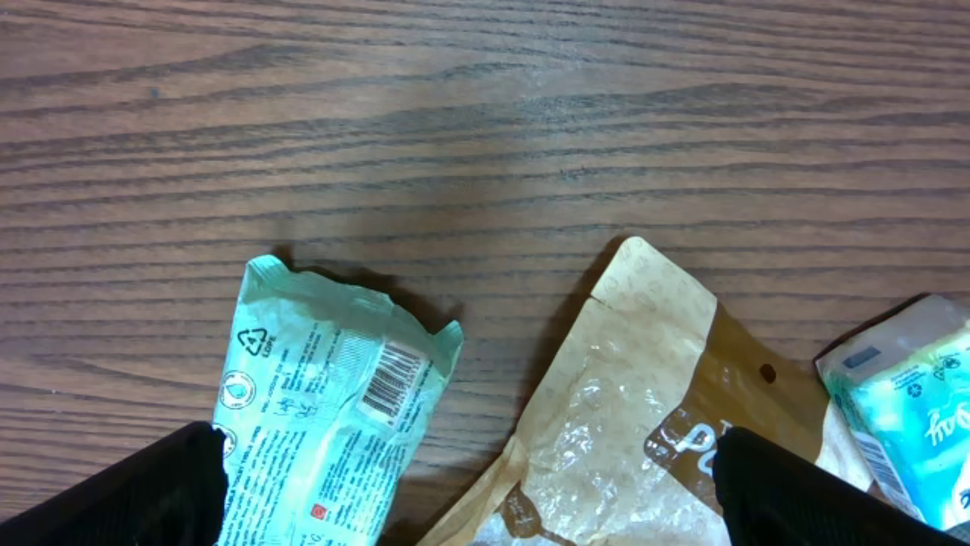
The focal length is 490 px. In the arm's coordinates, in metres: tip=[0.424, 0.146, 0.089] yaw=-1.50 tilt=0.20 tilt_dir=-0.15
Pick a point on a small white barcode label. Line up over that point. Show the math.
Small white barcode label: at (402, 361)
Spot straight below the gripper: (470, 306)
Offset right in the image: about -0.023 m
Offset up in the image: about -0.012 m
Image right, in the arm's axes = (cos(yaw), sin(yaw)) = (cos(-1.50), sin(-1.50)) = (0.071, -0.997)
Image up, in the arm's axes = (-sin(yaw), cos(yaw)) = (0.997, 0.071)
Move = offset right * image right + offset up * image up = -0.023 * (0.071, -0.997) + (-0.012) * (0.997, 0.071) = (-0.014, 0.022) m
Target = tip + move = (0.424, 0.146) + (-0.014, 0.022) = (0.410, 0.168) m
Distance to move = sqrt((-0.014)^2 + 0.022^2) = 0.026 m
Lined up to begin with (within 0.02 m)? 0.026 >= 0.02, so no
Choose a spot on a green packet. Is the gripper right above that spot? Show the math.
Green packet: at (338, 366)
Spot straight below the gripper: (470, 306)
Offset right in the image: about -0.044 m
Offset up in the image: about -0.014 m
Image right, in the arm's axes = (cos(yaw), sin(yaw)) = (cos(-1.50), sin(-1.50)) = (0.071, -0.997)
Image up, in the arm's axes = (-sin(yaw), cos(yaw)) = (0.997, 0.071)
Move = offset right * image right + offset up * image up = -0.044 * (0.071, -0.997) + (-0.014) * (0.997, 0.071) = (-0.017, 0.043) m
Target = tip + move = (0.424, 0.146) + (-0.017, 0.043) = (0.407, 0.189) m
Distance to move = sqrt((-0.017)^2 + 0.043^2) = 0.046 m
Lined up (within 0.02 m)? 0.046 >= 0.02, so no
